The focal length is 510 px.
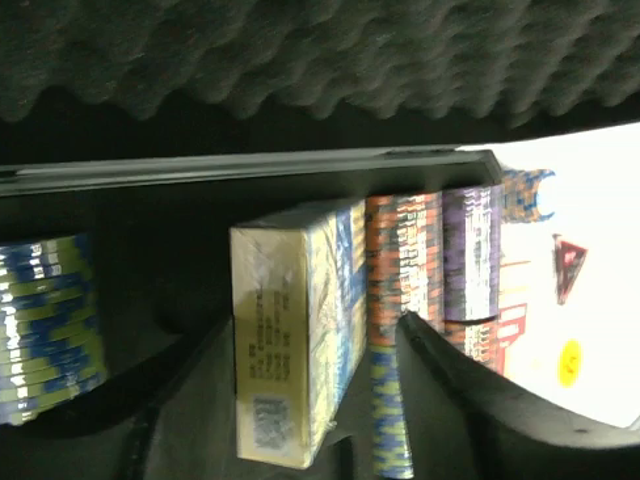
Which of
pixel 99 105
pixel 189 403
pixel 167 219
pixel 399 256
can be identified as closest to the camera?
pixel 189 403

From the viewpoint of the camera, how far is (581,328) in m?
0.50

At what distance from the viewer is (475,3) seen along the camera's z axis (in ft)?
0.40

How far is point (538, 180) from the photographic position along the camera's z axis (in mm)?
358

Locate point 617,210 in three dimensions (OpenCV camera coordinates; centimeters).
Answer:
(29.8, -3.0, 51.6)

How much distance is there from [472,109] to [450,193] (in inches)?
1.57

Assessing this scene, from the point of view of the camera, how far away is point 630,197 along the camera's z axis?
535 millimetres

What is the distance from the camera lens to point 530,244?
1.361 ft

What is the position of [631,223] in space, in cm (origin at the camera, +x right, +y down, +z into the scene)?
(33.1, -1.7, 54.5)

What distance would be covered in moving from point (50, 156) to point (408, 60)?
0.10 metres

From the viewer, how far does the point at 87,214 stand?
14.7cm

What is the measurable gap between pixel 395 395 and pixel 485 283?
74 mm

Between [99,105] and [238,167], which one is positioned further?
[238,167]

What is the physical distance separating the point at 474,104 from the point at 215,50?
0.461 feet

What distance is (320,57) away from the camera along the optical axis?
5.56 inches

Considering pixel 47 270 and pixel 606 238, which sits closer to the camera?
pixel 47 270

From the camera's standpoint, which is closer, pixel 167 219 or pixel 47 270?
pixel 47 270

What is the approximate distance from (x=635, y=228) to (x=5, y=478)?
2.062 feet

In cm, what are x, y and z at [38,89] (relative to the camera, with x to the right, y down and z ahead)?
(-6.7, -3.6, 12.1)

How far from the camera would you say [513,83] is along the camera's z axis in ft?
0.69

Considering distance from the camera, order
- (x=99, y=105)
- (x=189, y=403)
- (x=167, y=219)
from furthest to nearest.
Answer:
(x=167, y=219), (x=99, y=105), (x=189, y=403)

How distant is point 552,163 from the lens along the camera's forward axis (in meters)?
0.42

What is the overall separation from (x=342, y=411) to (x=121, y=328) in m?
0.11
